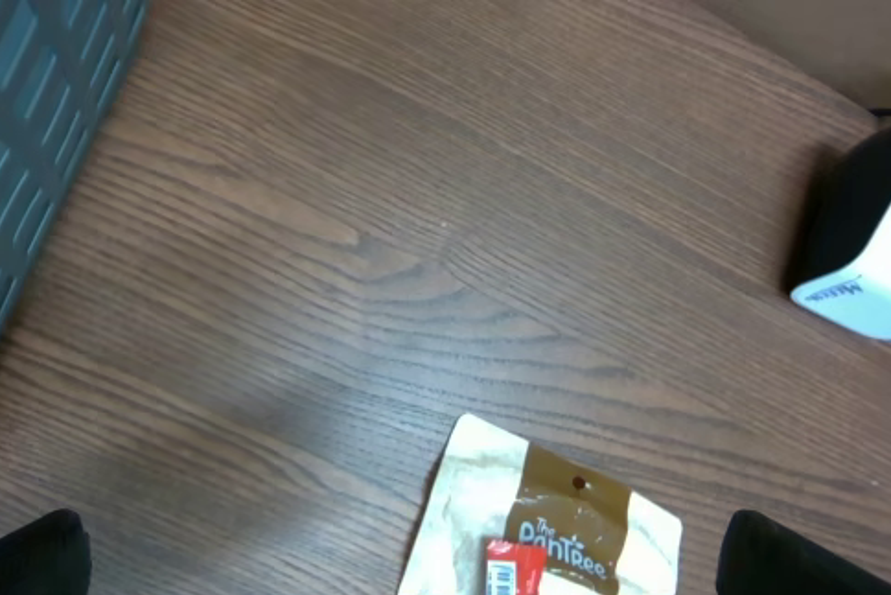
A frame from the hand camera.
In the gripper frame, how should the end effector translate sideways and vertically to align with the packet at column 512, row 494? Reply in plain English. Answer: The sideways and vertical offset from the gripper's axis to the packet at column 512, row 494 is 3 in right and 6 in down.
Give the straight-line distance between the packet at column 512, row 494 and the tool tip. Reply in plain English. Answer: The Euclidean distance from the gripper fingertips to the packet at column 512, row 494 is 10 in.
